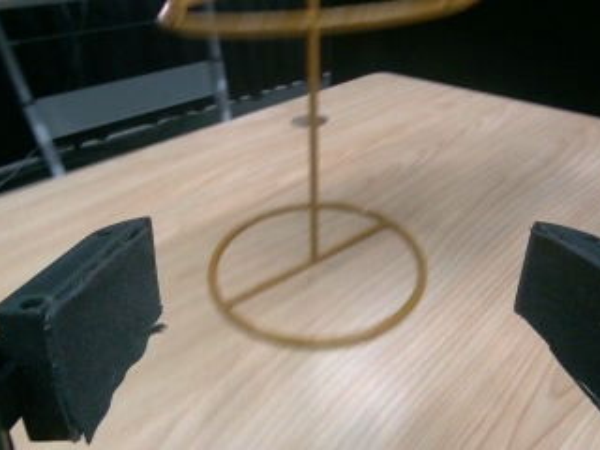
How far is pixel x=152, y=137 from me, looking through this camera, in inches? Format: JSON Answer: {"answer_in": 80}
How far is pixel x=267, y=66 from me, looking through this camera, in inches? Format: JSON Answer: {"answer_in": 98}
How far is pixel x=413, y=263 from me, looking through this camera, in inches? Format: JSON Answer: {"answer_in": 12}
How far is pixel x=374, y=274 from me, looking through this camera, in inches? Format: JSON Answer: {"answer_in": 12}
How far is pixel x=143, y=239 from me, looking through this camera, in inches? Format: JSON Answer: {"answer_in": 3}
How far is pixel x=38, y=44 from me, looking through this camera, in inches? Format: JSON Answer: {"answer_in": 60}
